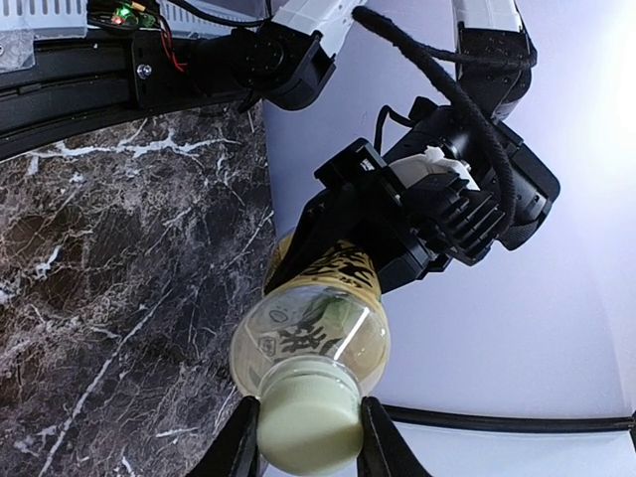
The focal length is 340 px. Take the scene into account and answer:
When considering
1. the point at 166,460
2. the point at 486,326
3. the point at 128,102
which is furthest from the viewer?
the point at 486,326

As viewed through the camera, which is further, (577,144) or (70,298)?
(577,144)

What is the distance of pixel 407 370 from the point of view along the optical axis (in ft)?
2.276

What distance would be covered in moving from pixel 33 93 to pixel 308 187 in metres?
0.457

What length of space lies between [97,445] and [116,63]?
1.153ft

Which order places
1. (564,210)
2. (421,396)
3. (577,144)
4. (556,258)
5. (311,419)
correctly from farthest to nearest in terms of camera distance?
(421,396) > (556,258) > (564,210) > (577,144) > (311,419)

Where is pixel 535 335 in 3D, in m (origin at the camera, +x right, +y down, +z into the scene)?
(0.448, 0.190, 0.554)

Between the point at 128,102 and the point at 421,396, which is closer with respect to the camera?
the point at 128,102

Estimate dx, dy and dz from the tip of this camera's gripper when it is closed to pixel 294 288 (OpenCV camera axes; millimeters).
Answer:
(-6, -33, 33)

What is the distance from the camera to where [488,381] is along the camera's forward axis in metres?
0.638

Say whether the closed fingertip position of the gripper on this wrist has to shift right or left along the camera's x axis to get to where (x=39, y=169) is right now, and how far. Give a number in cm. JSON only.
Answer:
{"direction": "left", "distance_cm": 19.5}

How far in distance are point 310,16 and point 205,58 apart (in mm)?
112

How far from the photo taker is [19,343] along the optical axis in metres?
0.177

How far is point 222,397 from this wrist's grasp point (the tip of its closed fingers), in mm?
420

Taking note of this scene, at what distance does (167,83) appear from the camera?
29.2cm

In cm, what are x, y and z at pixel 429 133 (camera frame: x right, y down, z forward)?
(8.9, -7.8, 23.2)

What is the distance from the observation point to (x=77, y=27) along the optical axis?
0.613 feet

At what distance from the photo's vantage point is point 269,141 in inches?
22.28

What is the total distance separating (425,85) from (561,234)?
1.091 feet

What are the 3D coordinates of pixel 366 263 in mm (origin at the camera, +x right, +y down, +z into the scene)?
(31, 13, 183)

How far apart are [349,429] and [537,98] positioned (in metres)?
0.523

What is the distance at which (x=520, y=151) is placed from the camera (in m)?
0.219

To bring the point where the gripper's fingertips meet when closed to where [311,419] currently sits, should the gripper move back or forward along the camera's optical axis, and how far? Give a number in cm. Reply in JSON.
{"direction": "back", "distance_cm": 1.7}

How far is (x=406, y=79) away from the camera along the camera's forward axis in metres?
0.454

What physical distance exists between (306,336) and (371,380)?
34mm

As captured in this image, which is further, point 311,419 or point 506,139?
point 506,139

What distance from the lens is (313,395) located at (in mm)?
79
